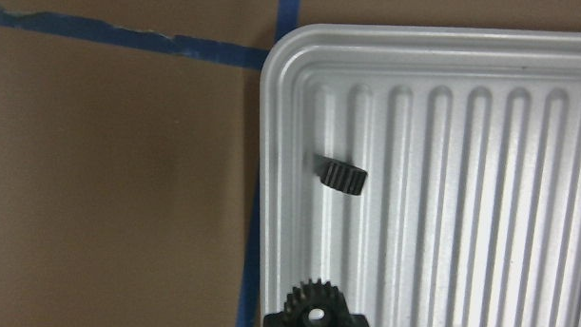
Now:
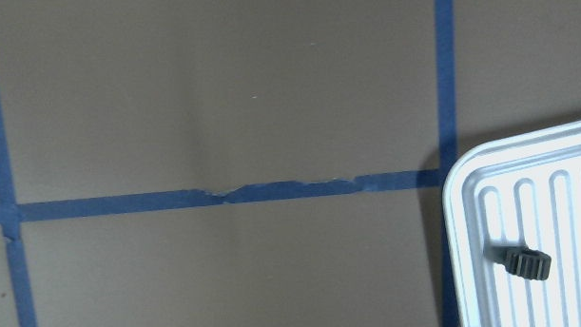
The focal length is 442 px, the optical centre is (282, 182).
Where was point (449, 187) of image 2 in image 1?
[274, 71]
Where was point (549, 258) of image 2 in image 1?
[365, 172]
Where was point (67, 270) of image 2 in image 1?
out of view
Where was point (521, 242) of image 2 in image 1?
[347, 158]
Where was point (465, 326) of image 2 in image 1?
[264, 235]
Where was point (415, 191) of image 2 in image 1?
[240, 71]
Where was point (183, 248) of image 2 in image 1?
out of view
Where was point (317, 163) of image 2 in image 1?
[133, 6]
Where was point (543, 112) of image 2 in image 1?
[399, 16]
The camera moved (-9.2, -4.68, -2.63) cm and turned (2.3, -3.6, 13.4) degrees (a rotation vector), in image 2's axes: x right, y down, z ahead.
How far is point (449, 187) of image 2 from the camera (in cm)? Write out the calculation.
In image 1: (274, 71)
Lens distortion: small
Without the rotation = (274, 71) rotated by (-2.3, 3.6, -13.4) degrees = (278, 91)
Disparity in x = 278 - 449 = -171 px
Pixels from centre = 278 - 282 = -4 px
Depth = (focal length × move right - pixels from centre × move ahead) / disparity = (442 × (-9.2) - (-4) × (-2.63)) / (-171) = (-4066.4 - 10.52) / (-171) = -4076.92 / (-171) = 23.8 cm
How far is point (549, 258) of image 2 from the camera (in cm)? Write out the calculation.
In image 1: (365, 172)
Lens distortion: small
Without the rotation = (365, 172) rotated by (-2.3, 3.6, -13.4) degrees = (391, 167)
Disparity in x = 391 - 549 = -158 px
Pixels from centre = 391 - 282 = 109 px
Depth = (focal length × move right - pixels from centre × move ahead) / disparity = (442 × (-9.2) - 109 × (-2.63)) / (-158) = (-4066.4 - (-286.67)) / (-158) = -3779.73 / (-158) = 23.9 cm
